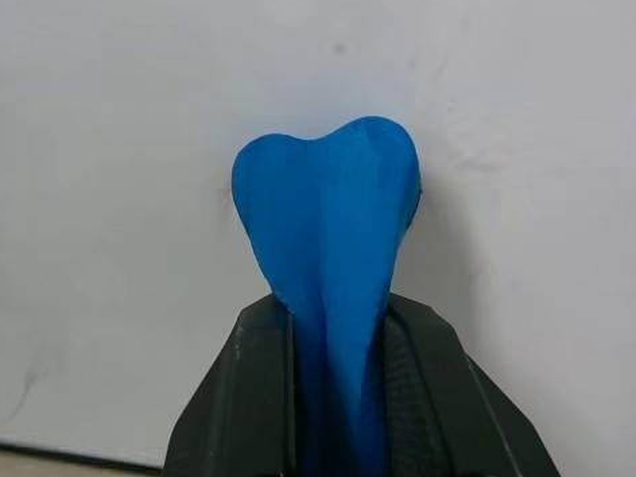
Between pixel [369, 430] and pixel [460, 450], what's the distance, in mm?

21 mm

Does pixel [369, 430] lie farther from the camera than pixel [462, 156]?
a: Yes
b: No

b

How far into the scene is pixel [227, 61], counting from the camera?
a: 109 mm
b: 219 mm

a

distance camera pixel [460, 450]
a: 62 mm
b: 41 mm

a

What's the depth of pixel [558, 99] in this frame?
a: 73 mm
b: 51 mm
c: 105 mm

c

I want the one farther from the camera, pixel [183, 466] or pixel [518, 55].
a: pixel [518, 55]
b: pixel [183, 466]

a

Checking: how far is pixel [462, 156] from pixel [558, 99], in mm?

20 mm

